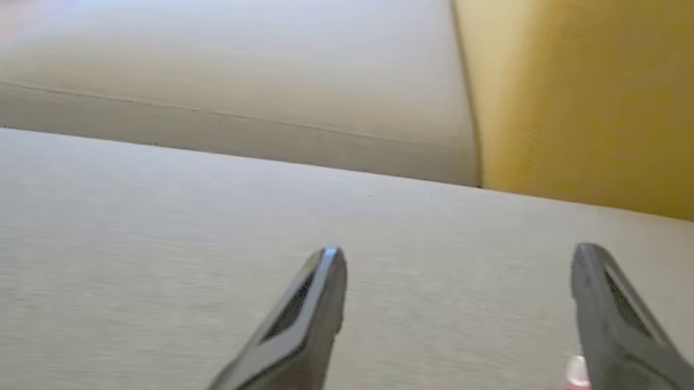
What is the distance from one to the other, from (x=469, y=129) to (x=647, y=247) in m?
0.307

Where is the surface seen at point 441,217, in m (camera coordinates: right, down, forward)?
(0.067, 0.016, 0.395)

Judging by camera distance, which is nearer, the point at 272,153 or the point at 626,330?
the point at 626,330

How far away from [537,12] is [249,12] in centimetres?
43.2

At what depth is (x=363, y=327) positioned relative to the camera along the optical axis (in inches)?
11.38

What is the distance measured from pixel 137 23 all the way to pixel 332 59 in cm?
23.6

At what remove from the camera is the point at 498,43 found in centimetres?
70.7

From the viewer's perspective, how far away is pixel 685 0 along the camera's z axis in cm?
46.3

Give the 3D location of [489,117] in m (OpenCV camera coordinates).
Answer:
(0.172, -0.094, 0.672)

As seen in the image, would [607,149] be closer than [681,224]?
No

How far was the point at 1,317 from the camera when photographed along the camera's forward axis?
0.281 meters

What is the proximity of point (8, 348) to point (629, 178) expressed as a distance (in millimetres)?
531

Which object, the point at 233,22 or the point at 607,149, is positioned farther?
the point at 233,22

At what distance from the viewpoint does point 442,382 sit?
262 mm

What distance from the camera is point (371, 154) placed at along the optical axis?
619 mm

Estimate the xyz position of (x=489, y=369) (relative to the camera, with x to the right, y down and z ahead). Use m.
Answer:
(0.070, 0.087, 0.270)

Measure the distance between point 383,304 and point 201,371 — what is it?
0.095 m

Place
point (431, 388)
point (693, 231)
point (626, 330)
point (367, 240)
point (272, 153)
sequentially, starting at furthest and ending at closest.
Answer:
point (272, 153) → point (693, 231) → point (367, 240) → point (431, 388) → point (626, 330)

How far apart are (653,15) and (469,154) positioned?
0.808ft

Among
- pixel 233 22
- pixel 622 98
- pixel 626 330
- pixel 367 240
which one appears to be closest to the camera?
pixel 626 330

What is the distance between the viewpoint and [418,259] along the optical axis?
1.127ft

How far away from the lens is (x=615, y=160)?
21.59 inches

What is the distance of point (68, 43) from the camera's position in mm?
684
